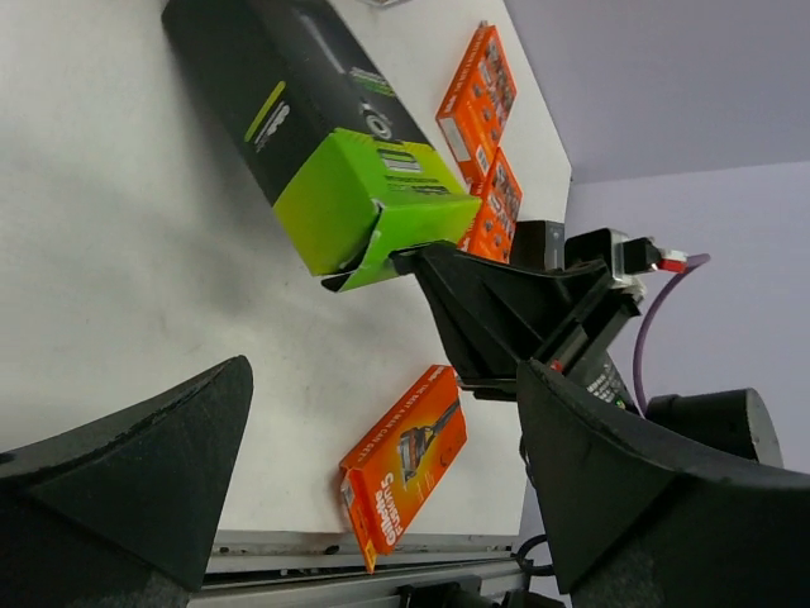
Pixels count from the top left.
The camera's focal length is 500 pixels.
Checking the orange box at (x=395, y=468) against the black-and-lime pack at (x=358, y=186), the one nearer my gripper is the black-and-lime pack.
